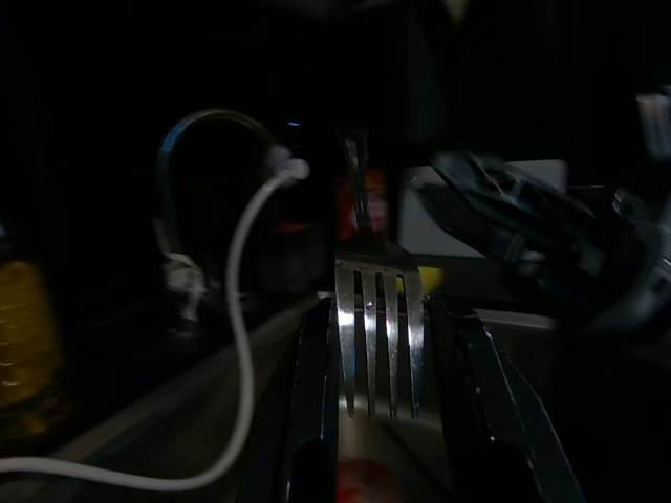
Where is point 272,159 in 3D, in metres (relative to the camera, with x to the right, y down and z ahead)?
(-0.095, -0.127, 0.592)

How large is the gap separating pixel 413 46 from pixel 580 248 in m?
0.734

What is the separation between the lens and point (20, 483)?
356 millimetres

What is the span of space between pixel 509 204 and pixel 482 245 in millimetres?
24

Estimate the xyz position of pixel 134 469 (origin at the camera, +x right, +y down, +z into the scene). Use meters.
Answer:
(-0.213, 0.228, 0.434)

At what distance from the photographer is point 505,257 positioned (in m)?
0.181

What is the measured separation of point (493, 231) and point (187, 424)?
457 mm

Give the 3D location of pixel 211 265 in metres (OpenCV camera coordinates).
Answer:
(-0.165, 0.020, 0.543)

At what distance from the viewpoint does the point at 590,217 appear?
0.173 m

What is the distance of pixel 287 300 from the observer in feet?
2.351

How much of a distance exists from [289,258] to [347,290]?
629 mm

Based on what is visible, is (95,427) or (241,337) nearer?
(95,427)

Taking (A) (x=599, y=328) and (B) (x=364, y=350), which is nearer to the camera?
(B) (x=364, y=350)

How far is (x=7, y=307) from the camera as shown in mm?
391

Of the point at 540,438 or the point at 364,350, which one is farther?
the point at 364,350

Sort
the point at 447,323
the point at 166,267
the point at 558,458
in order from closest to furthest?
the point at 558,458, the point at 447,323, the point at 166,267

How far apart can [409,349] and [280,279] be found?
648mm

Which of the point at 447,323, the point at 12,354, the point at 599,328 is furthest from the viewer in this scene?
the point at 12,354

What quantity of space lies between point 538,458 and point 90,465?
1.511ft

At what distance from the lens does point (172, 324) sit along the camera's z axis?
0.569m

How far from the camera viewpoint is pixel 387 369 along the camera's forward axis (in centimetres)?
11.1

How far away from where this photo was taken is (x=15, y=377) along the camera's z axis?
0.397 m

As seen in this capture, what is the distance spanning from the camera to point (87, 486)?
379mm
